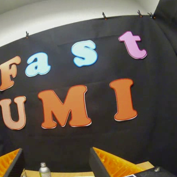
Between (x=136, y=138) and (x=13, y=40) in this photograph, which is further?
(x=13, y=40)

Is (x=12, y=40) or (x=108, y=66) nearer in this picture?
(x=108, y=66)

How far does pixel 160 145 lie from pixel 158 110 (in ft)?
0.945

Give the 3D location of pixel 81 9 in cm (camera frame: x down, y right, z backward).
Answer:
(-133.1, -2.4, -158.6)

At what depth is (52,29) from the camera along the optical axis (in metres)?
1.033

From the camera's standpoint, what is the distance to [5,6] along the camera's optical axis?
146.7cm

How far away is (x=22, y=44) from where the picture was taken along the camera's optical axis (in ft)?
3.414

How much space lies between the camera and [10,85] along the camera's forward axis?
96.7 cm

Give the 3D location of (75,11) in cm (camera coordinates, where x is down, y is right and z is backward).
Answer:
(-128.5, -11.4, -157.9)

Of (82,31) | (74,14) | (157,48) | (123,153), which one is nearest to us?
(123,153)

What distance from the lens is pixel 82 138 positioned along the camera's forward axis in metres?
0.816

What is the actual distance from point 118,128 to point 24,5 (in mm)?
2490

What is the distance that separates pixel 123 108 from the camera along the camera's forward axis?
0.826 m

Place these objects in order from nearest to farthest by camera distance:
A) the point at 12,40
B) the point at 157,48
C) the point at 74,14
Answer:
the point at 157,48 < the point at 12,40 < the point at 74,14

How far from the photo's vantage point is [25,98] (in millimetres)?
929

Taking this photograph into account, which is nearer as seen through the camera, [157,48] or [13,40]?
[157,48]

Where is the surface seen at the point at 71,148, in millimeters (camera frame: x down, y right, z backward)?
(475, -97, -810)

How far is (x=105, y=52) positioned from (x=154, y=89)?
0.455 metres

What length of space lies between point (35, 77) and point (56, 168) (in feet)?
2.746

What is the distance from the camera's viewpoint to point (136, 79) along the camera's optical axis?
853 millimetres

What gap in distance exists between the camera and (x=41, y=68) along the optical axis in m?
0.946

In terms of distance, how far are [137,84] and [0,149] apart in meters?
1.360

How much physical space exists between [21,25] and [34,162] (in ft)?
6.537
